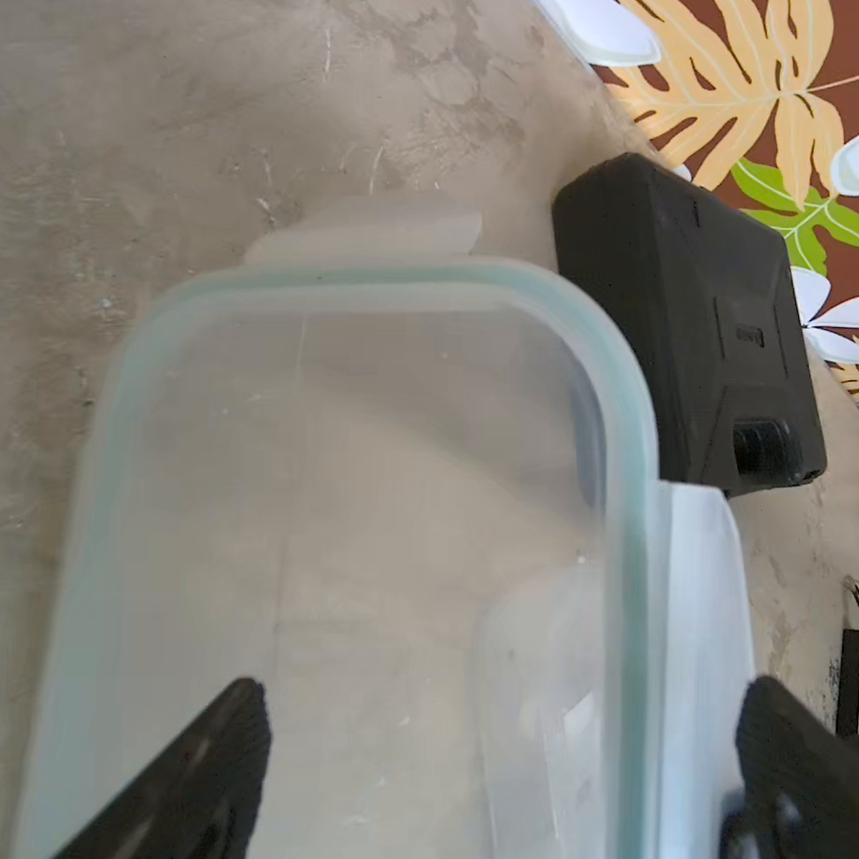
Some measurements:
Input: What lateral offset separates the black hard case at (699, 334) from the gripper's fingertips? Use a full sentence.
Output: To line the gripper up with the black hard case at (699, 334), it needs to move 0.105 m to the right.
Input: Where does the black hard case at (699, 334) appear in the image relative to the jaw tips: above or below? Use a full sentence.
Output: The black hard case at (699, 334) appears above the jaw tips in the image.
